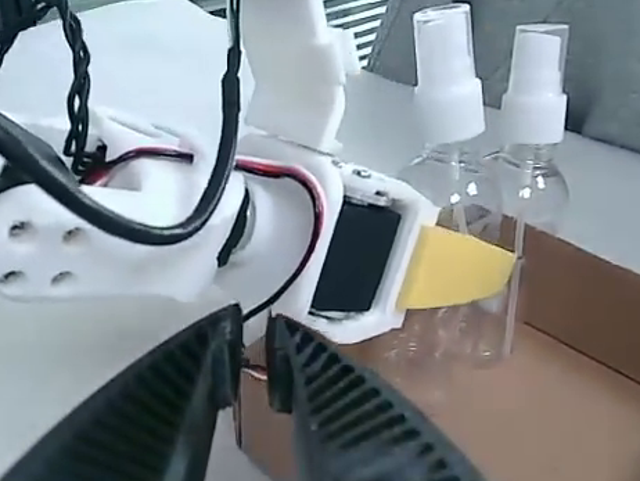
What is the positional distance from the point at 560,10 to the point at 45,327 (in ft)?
1.22

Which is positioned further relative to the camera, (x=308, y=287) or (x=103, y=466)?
(x=308, y=287)

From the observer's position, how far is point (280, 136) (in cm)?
16.8

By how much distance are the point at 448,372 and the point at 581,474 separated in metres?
0.07

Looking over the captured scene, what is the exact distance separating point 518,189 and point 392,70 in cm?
33.0

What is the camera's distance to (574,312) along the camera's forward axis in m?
0.30

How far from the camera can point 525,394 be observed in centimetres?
28.4

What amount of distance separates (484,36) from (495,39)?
10mm

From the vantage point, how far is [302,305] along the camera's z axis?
0.16m

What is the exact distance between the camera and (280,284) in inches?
6.31

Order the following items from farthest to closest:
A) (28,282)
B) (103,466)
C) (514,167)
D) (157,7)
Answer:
(157,7) → (514,167) → (28,282) → (103,466)

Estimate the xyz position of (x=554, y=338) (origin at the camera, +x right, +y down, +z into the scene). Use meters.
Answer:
(0.114, 0.048, 0.312)

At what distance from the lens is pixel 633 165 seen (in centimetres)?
46.4

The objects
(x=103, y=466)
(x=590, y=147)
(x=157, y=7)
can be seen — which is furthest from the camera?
(x=157, y=7)

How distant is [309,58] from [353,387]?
0.267 feet

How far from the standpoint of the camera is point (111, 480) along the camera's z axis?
0.08 meters

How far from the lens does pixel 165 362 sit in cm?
11.3

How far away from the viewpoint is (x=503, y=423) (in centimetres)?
27.1

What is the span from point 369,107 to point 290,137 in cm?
36.9

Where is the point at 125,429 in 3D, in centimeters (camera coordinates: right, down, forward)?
(-3.0, 2.9, 9.5)

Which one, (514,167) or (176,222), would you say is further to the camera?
(514,167)

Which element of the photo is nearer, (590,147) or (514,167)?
(514,167)

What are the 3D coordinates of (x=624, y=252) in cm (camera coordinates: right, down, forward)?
(17.9, 0.7, 38.0)
